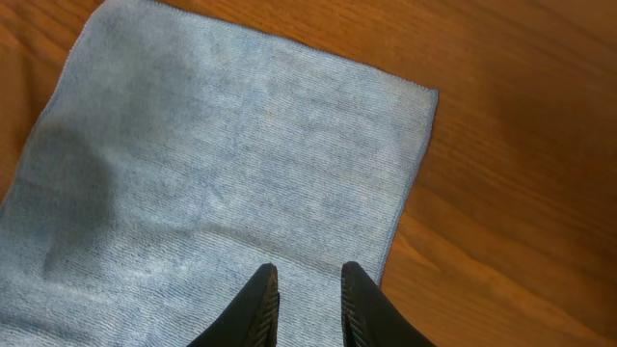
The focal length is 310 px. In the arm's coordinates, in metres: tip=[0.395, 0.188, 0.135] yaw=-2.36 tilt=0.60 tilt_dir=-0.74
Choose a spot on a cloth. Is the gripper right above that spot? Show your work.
Cloth: pixel (224, 152)
Going straight down, the gripper lands at: (311, 250)
Gap right in the image ≈ -0.069 m
Gap up in the image ≈ 0.074 m
Image right, in the arm's axes = (cos(yaw), sin(yaw)) = (cos(-2.36), sin(-2.36)) = (-0.710, -0.704)
Image up, in the arm's axes = (-sin(yaw), cos(yaw)) = (0.704, -0.710)
Move = gap right · image right + gap up · image up = -0.069 · (-0.710, -0.704) + 0.074 · (0.704, -0.710) = (0.101, -0.004) m
Target = tip + move = (0.395, 0.188) + (0.101, -0.004) = (0.496, 0.184) m
Distance to move = √(0.101² + (-0.004)²) = 0.101 m
Lined up (within 0.02 m)? 0.101 ≥ 0.02, so no
